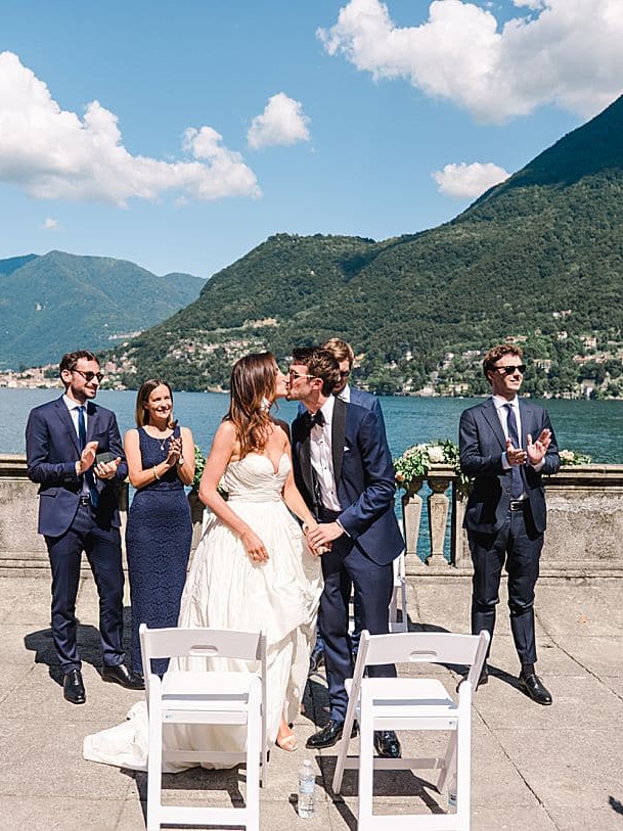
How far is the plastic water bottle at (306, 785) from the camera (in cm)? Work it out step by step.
Opposite edges: (308, 759), (304, 818)
True size ≈ 26.5 cm
Size in the image = √((308 - 304)² + (818 - 759)²) = 59 px
Focal length ≈ 890 px
Distance from the camera = focal length · true size / size in the image = 890 · 26.5 / 59 = 399.7 cm
